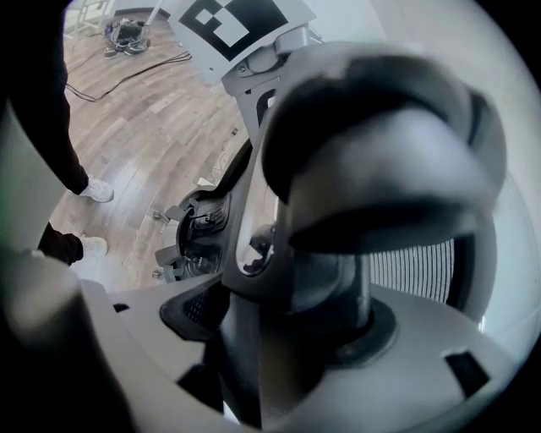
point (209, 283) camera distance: 3.6 inches
